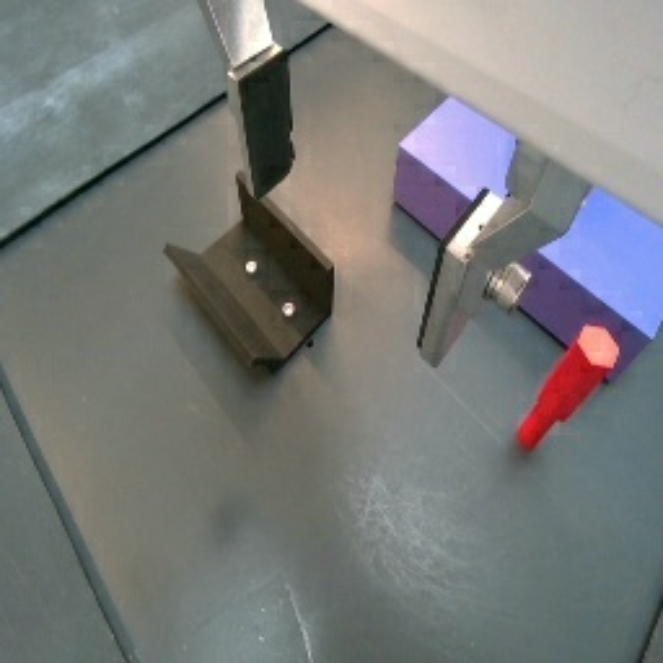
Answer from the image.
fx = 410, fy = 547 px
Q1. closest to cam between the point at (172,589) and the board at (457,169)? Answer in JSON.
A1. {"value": "point at (172,589)"}

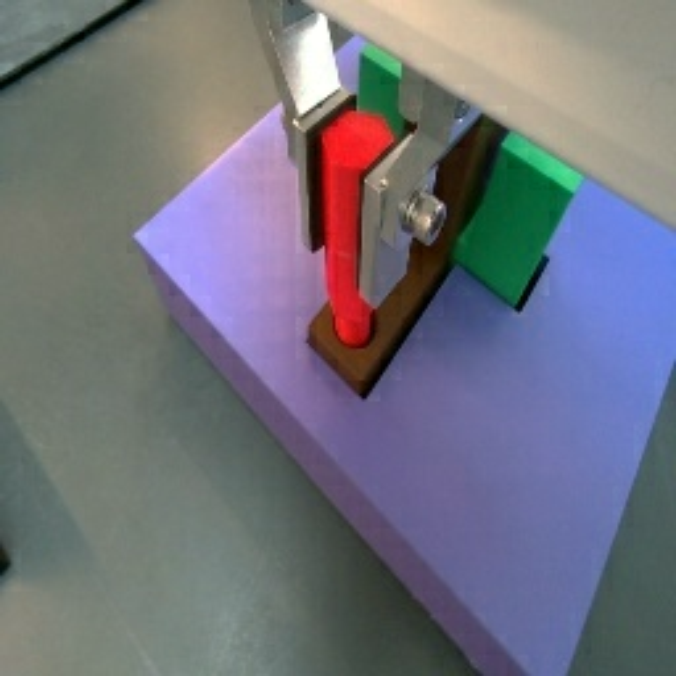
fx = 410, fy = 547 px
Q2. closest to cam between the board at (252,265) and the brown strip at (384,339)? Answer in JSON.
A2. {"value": "brown strip"}

